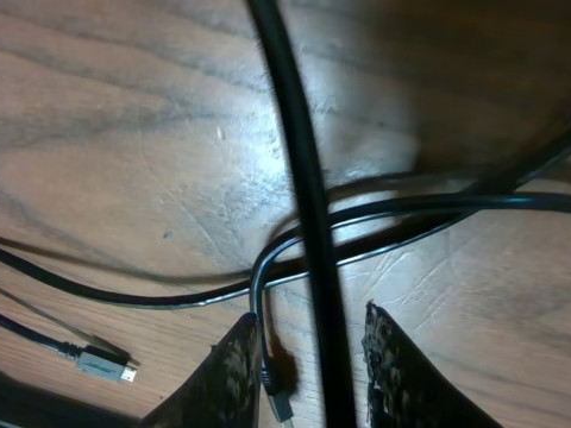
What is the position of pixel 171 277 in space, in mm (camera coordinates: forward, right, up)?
(145, -42, -24)

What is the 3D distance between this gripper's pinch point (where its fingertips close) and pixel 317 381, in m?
0.073

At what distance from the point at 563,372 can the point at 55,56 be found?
18.1cm

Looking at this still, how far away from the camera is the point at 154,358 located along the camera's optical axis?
18.4cm

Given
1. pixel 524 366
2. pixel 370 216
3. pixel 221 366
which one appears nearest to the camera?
pixel 221 366

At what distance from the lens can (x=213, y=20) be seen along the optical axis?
0.291 feet

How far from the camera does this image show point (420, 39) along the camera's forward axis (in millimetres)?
80

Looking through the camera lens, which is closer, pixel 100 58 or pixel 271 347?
pixel 100 58

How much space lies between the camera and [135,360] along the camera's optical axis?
190mm

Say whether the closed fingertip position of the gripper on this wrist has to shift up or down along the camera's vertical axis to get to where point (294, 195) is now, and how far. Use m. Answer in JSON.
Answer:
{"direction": "up", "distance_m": 0.040}

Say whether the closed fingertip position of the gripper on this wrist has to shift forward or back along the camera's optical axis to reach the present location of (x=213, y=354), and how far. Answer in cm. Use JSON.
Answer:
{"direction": "back", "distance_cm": 2.1}

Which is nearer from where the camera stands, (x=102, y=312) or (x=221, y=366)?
(x=221, y=366)

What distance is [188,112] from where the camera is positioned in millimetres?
104

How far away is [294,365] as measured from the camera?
15.7cm

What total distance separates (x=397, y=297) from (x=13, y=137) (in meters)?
0.133

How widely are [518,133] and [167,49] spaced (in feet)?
0.280

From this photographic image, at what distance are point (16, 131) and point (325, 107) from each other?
0.099 metres

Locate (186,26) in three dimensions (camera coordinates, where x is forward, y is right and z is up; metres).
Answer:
(0.091, -0.023, 0.044)

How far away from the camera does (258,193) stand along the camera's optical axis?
0.113 meters

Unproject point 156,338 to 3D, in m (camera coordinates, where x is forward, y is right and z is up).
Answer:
(0.173, -0.057, -0.055)

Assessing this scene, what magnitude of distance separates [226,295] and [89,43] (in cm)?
8.5

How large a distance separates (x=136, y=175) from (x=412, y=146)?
0.270 feet

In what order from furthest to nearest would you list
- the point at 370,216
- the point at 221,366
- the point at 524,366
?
the point at 524,366
the point at 370,216
the point at 221,366

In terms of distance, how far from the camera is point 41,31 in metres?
0.102

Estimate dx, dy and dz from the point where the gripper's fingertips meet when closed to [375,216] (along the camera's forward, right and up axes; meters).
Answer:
(0.006, 0.019, 0.034)

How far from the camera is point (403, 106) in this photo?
3.48 inches
